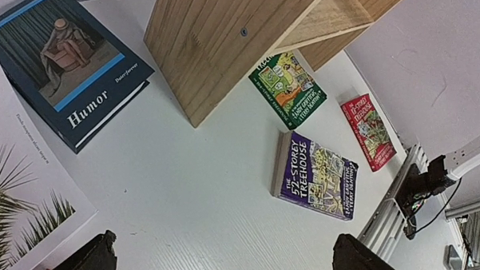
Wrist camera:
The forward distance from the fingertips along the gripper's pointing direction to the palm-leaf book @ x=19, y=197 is 123 mm.
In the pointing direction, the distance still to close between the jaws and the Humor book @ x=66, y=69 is 284 mm.
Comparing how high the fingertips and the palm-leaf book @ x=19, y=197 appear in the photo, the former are lower.
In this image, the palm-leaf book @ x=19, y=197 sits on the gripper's left.
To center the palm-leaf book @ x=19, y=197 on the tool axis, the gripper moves 251 mm left and 113 mm down.
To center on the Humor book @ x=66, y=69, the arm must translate left.
